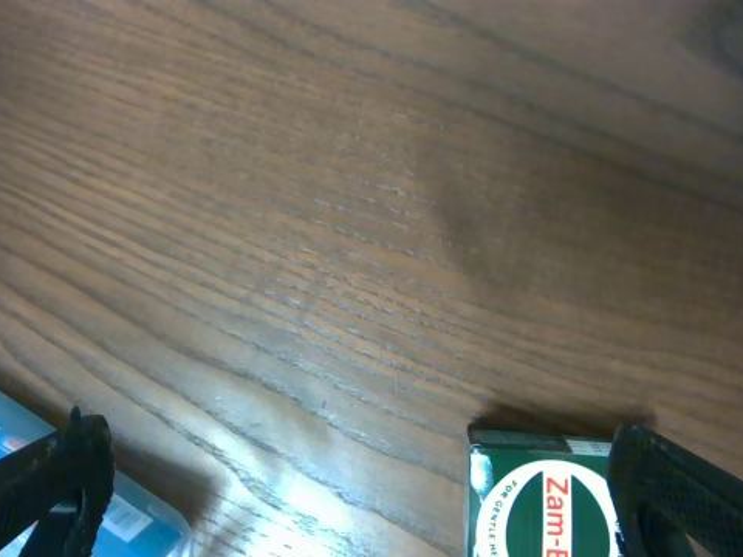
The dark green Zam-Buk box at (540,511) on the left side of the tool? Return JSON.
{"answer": false}

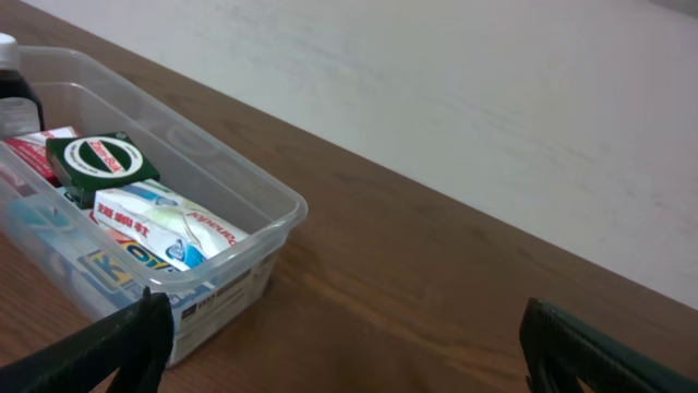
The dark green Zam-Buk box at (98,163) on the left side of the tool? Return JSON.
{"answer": true}

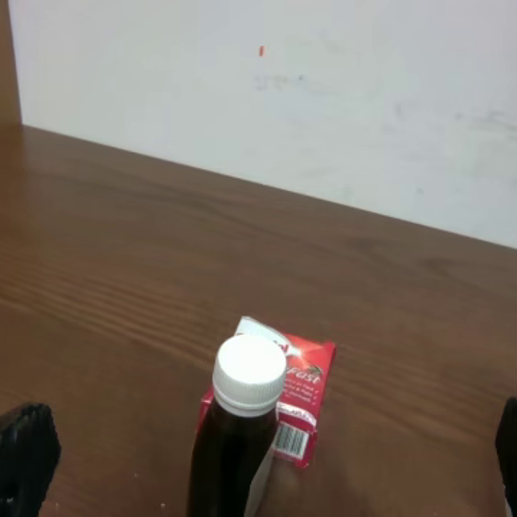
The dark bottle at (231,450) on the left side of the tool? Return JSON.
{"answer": true}

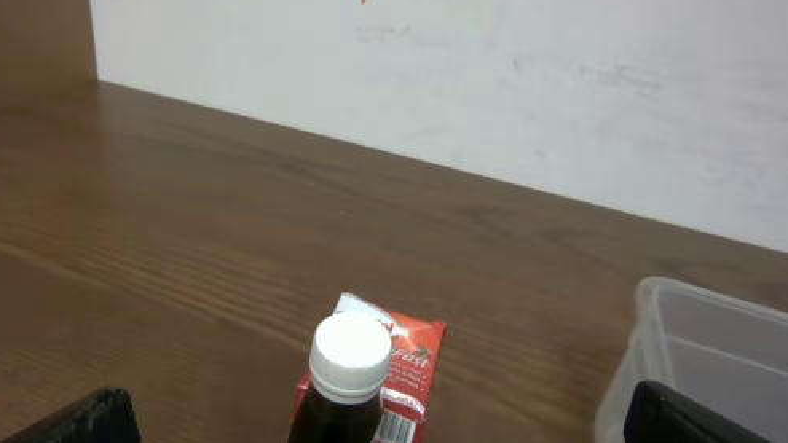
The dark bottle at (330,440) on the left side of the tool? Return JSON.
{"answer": true}

